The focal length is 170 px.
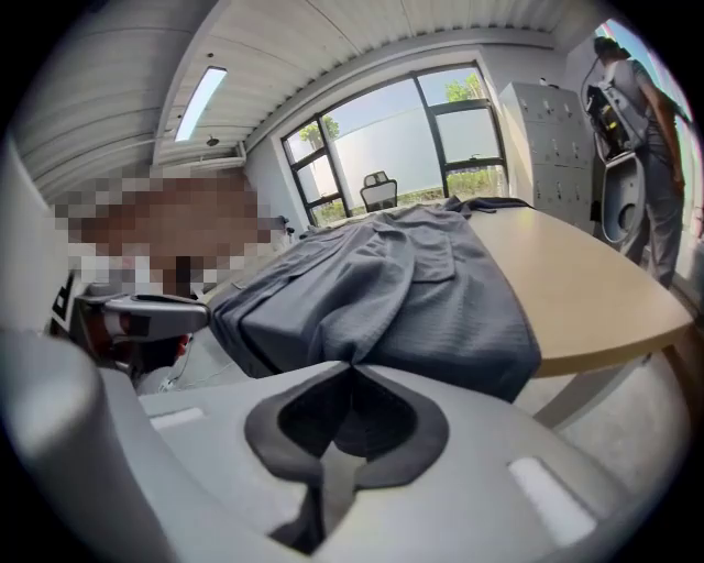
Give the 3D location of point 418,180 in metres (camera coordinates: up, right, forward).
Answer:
(1.537, 0.983, 2.188)

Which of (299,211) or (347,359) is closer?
(347,359)

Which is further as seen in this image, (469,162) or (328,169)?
(328,169)

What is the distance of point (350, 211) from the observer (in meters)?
2.893

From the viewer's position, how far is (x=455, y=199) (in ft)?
1.699

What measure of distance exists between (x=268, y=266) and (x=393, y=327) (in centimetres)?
43.0

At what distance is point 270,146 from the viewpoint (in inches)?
96.14

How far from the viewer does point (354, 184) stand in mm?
2620

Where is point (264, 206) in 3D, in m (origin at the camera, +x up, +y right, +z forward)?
(1.711, -2.009, 3.275)

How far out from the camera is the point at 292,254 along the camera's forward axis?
481 mm

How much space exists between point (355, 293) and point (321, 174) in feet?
10.875

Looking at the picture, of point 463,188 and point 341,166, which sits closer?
point 463,188

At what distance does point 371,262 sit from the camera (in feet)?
0.572

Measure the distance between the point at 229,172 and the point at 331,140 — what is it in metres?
2.282

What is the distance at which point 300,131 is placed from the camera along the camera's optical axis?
7.800 ft

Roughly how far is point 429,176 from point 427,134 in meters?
0.616

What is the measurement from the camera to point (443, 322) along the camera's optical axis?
0.376 ft
